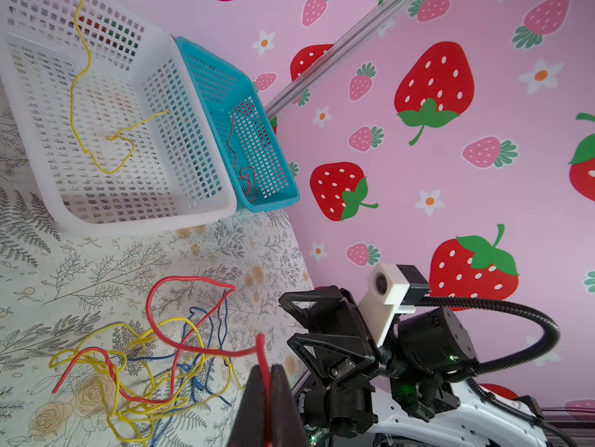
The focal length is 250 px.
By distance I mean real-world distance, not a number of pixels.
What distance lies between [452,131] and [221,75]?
57.7cm

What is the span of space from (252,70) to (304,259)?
560mm

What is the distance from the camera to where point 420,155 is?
69.9cm

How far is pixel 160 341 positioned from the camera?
1.084 feet

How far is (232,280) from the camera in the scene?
1.626ft

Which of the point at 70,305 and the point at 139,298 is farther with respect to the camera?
the point at 139,298

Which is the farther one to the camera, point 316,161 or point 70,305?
point 316,161

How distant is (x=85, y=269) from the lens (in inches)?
11.25

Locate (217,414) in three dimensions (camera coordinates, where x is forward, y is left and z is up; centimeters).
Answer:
(36.5, 12.5, -27.7)

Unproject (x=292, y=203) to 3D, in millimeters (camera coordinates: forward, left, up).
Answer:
(621, 17, 45)

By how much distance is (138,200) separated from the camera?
0.375m

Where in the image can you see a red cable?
[192,348]

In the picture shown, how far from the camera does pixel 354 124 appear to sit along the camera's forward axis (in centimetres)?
77.2

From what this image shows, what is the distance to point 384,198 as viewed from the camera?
2.433ft

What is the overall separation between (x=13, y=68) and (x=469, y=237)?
83.1cm

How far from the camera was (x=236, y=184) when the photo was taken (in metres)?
0.449

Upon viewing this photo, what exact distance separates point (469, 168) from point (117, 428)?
0.806 meters

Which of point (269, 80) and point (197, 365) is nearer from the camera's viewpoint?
point (197, 365)
